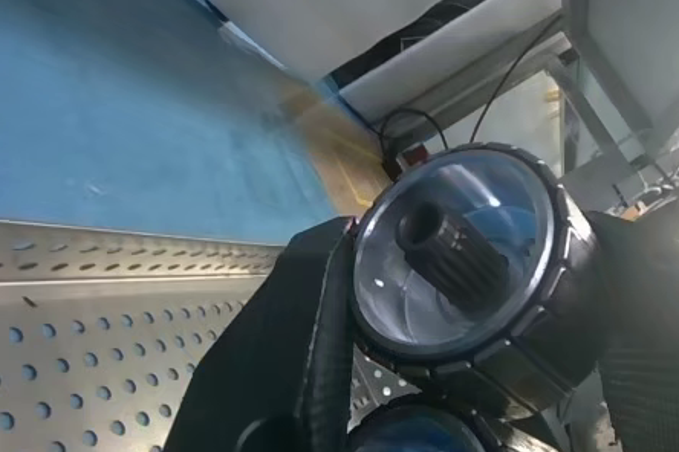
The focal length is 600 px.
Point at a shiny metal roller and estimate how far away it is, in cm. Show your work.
Location: (464, 267)
Endpoints: (477, 145), (477, 408)
Size in pixels = 408 - 145 = 263 px
Real size ≈ 3.8 cm
Distance from the camera = focal length * real size / size in pixels = 600 * 3.8 / 263 = 8.7 cm
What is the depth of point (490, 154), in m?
0.09
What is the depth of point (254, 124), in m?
0.56
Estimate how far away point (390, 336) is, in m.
0.08
